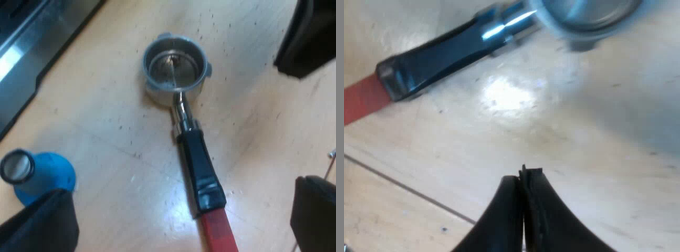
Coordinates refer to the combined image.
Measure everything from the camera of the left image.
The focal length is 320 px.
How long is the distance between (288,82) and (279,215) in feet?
0.448

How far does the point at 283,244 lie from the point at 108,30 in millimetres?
268

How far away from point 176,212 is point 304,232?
0.182 m

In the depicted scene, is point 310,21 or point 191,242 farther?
point 191,242

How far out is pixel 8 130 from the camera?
29.4 centimetres

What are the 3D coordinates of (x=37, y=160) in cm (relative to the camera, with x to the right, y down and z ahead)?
(-9.6, 1.9, 22.9)

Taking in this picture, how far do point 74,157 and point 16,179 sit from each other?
7.9 centimetres

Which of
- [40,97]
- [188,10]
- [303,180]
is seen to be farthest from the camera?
[188,10]

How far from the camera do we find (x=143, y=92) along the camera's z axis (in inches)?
12.44

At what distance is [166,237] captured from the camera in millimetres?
277

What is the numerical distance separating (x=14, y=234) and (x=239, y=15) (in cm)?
33.1

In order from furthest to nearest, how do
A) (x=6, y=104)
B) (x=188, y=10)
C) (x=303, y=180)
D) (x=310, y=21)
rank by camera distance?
1. (x=188, y=10)
2. (x=6, y=104)
3. (x=310, y=21)
4. (x=303, y=180)

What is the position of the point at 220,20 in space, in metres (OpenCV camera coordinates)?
(0.052, -0.124, 0.348)

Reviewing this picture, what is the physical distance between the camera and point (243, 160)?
11.94 inches

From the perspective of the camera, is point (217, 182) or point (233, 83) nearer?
point (217, 182)

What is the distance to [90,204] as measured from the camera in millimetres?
280

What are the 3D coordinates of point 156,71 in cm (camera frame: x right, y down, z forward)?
(-1.5, -6.1, 31.2)

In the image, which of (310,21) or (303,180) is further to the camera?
(310,21)

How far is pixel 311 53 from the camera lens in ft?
0.587

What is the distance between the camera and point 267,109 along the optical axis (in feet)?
1.054

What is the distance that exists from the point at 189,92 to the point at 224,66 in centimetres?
6.3

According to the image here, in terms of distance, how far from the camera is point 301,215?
11.3 cm

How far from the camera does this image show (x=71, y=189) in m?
0.277
